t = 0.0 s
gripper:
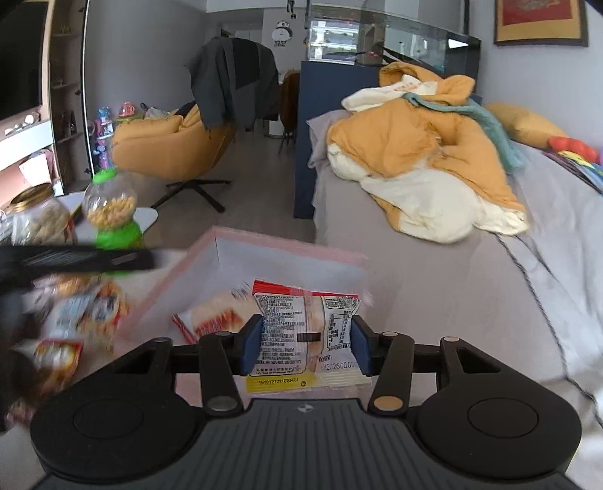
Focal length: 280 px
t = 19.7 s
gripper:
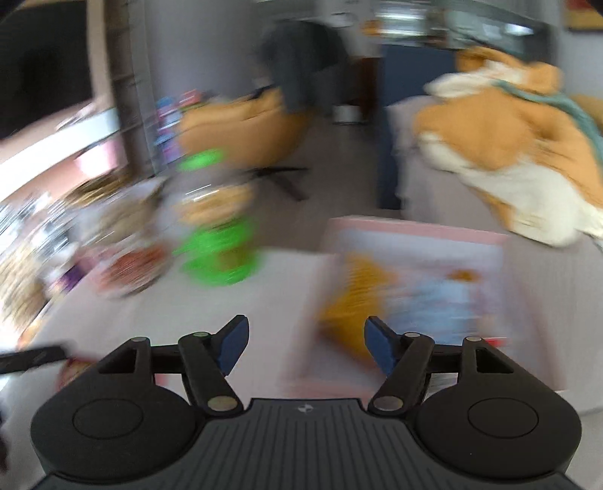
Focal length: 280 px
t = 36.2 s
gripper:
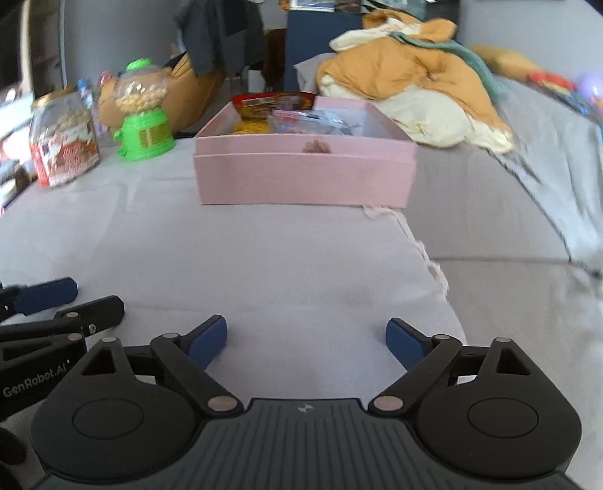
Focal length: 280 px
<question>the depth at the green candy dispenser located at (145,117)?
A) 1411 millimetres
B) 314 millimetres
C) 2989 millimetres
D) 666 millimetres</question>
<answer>B) 314 millimetres</answer>
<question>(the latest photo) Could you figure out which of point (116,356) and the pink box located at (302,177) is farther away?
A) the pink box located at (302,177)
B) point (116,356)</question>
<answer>A) the pink box located at (302,177)</answer>
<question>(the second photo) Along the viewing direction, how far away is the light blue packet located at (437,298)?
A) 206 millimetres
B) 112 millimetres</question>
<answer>A) 206 millimetres</answer>
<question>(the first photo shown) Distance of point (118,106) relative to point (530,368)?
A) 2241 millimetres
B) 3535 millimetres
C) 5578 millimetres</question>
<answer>B) 3535 millimetres</answer>
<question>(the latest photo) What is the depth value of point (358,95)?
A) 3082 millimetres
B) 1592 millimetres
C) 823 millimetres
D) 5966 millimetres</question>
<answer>C) 823 millimetres</answer>
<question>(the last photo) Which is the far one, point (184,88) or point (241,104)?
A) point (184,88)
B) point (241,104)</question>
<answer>A) point (184,88)</answer>
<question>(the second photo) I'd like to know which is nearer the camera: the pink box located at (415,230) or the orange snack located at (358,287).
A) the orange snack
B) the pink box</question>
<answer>A) the orange snack</answer>
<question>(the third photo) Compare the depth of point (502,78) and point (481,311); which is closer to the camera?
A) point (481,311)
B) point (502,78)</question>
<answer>A) point (481,311)</answer>
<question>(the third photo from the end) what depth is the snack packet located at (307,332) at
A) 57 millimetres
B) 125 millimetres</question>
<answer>B) 125 millimetres</answer>
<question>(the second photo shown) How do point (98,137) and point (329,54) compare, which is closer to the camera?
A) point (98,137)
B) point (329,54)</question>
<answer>B) point (329,54)</answer>
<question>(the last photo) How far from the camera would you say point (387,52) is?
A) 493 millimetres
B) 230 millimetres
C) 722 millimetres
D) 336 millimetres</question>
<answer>C) 722 millimetres</answer>
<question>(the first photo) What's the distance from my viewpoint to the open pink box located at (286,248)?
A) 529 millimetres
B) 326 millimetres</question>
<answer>B) 326 millimetres</answer>
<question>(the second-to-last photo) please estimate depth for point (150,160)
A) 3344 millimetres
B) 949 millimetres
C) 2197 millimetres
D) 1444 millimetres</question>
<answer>C) 2197 millimetres</answer>
